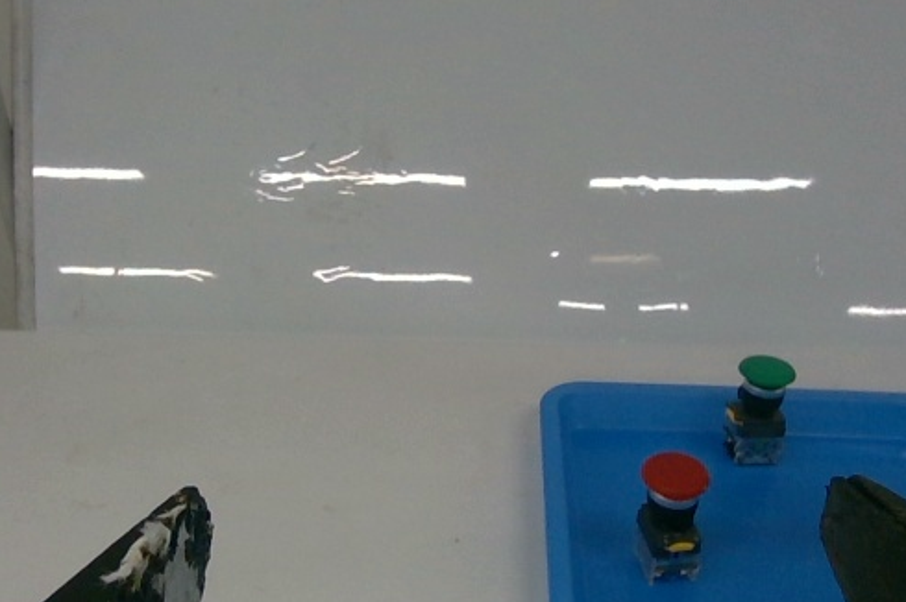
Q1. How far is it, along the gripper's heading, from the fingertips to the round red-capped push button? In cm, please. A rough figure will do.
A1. 25 cm.

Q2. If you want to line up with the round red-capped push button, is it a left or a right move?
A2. Should be right.

